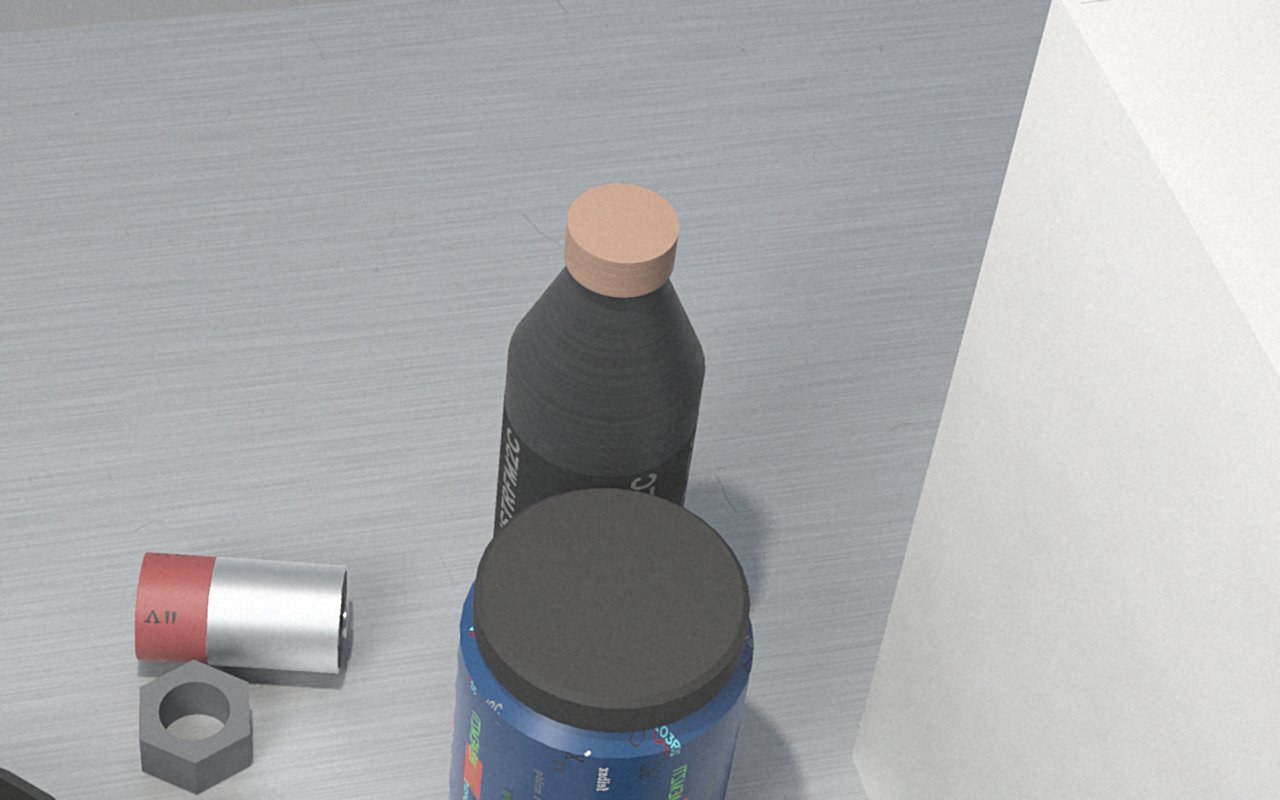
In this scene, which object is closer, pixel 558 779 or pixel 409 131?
pixel 558 779

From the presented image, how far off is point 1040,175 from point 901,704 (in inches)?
8.10

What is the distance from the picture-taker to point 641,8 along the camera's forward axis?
3.428ft

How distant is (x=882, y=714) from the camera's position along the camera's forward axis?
785 millimetres

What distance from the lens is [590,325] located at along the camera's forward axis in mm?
720

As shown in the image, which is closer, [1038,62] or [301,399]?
[1038,62]

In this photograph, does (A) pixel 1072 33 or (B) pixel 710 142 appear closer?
(A) pixel 1072 33

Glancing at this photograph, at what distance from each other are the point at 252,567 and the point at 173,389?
0.358ft

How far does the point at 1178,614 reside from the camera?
0.581 meters

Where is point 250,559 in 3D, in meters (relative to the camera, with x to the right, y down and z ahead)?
(-0.119, 0.049, 0.814)

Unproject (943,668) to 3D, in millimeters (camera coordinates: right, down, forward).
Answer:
(83, 73, 729)

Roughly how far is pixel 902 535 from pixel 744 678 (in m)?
0.169

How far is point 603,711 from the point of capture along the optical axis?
69.4 centimetres

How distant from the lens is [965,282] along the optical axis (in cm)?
96.1

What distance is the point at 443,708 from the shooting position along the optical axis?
2.684ft

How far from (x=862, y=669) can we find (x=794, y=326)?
148mm

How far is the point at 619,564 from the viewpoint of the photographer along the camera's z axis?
0.722 metres

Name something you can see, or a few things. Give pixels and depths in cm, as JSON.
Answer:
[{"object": "nut", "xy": [188, 699], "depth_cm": 80.2}]
